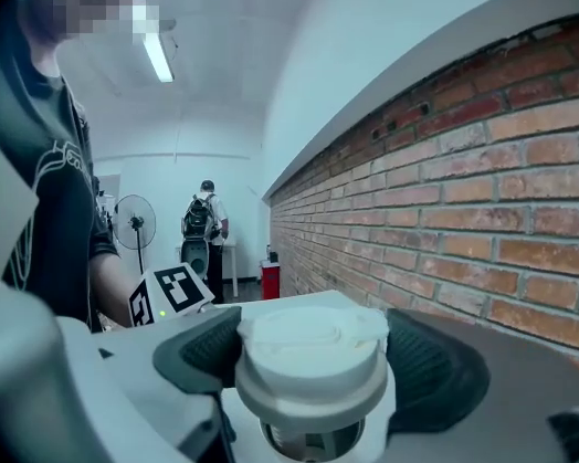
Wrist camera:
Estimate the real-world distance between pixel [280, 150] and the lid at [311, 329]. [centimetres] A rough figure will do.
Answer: 138 centimetres
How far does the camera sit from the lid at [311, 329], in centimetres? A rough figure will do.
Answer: 9 centimetres
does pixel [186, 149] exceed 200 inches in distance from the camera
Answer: no
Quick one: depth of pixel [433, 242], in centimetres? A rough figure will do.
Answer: 30 centimetres
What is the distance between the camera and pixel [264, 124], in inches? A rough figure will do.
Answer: 95 inches
